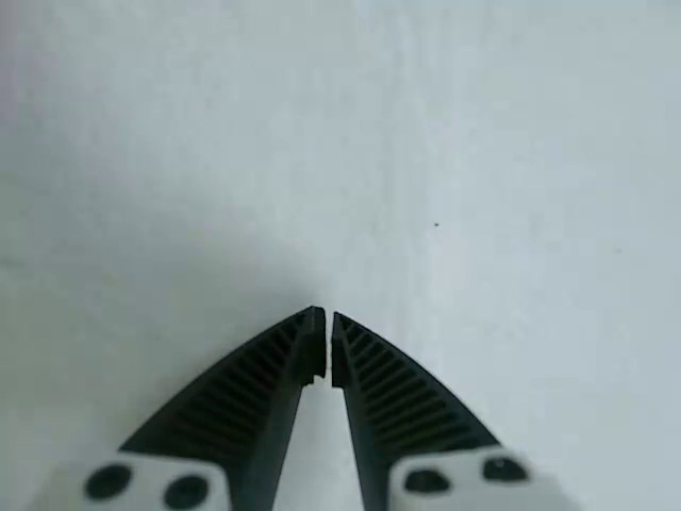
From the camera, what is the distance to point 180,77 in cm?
11.6

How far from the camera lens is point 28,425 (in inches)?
4.61

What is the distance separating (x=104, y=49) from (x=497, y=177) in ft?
0.334

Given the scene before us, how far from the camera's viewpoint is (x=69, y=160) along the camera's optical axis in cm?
11.4

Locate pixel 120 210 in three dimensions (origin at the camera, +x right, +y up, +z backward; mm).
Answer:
(-56, 11, -116)

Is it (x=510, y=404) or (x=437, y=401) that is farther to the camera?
(x=510, y=404)

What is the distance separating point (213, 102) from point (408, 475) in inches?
3.67

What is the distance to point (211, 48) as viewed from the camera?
0.116 meters

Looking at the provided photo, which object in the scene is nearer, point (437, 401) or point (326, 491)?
point (437, 401)

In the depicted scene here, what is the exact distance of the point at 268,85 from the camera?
0.389ft

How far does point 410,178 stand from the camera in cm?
12.5

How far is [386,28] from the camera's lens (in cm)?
12.2

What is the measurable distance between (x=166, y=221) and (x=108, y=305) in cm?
2.5

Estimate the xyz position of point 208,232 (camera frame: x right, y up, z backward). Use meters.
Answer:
(-0.036, 0.006, -0.119)

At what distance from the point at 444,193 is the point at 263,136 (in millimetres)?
49

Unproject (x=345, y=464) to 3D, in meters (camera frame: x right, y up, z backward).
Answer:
(-0.002, -0.056, -0.129)

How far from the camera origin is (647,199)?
0.135 m

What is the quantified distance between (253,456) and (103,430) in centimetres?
6.0

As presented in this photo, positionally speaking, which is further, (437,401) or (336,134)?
(336,134)

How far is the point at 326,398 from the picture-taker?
0.126m
